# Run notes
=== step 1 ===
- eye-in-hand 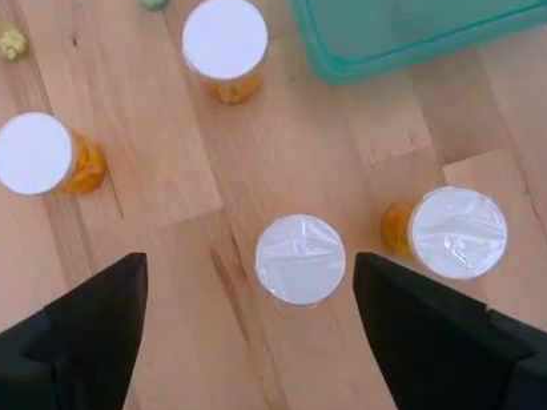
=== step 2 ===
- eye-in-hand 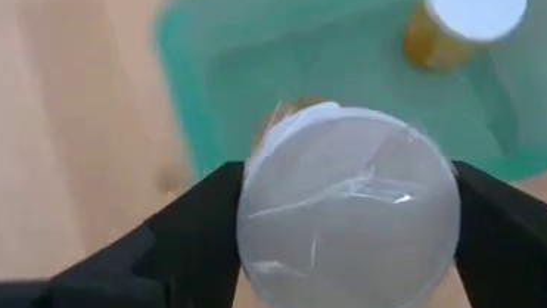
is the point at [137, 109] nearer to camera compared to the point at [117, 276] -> No.
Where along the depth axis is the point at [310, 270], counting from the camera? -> 9.4 centimeters.
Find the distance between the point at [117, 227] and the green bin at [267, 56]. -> 12.7 centimeters.
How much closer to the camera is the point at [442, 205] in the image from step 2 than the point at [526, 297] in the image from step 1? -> 19.2 centimeters.
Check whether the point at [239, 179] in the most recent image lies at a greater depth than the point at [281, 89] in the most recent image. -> No.
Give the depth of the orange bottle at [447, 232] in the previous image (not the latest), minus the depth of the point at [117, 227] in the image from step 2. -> -5.0 centimeters.
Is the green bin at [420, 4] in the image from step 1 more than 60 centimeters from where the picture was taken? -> No.
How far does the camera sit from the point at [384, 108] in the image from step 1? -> 28.6 centimeters.
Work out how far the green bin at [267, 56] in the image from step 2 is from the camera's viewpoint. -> 27.8 centimeters.
